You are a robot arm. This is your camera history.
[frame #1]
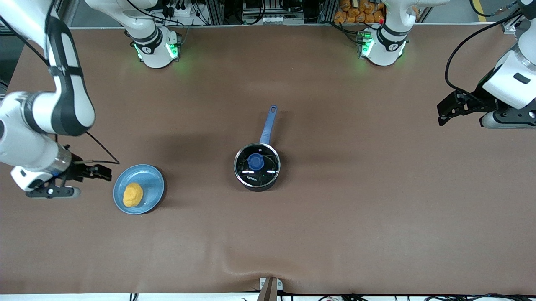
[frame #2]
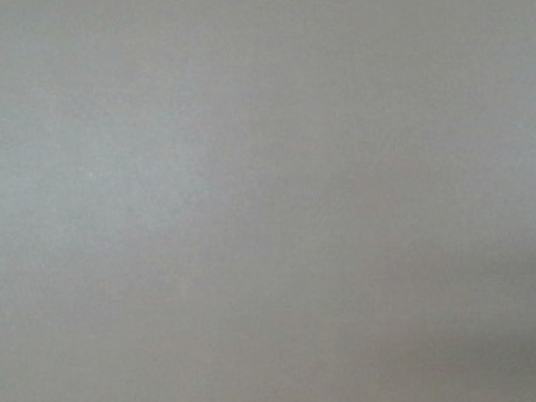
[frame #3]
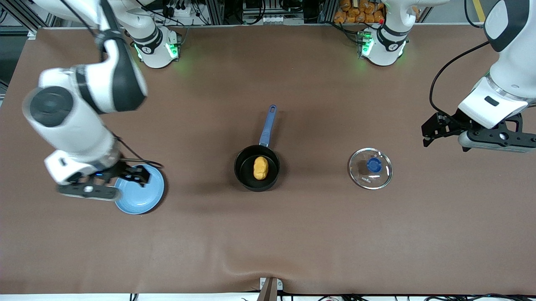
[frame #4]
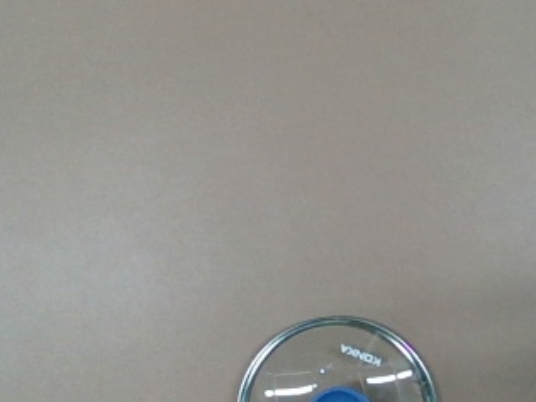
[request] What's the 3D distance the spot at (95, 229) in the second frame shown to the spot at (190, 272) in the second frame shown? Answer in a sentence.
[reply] From the spot at (95, 229) in the second frame shown to the spot at (190, 272) in the second frame shown it is 3.9 inches.
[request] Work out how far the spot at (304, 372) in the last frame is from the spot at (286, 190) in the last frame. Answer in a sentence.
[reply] The real-world distance between the spot at (304, 372) in the last frame and the spot at (286, 190) in the last frame is approximately 6.3 inches.
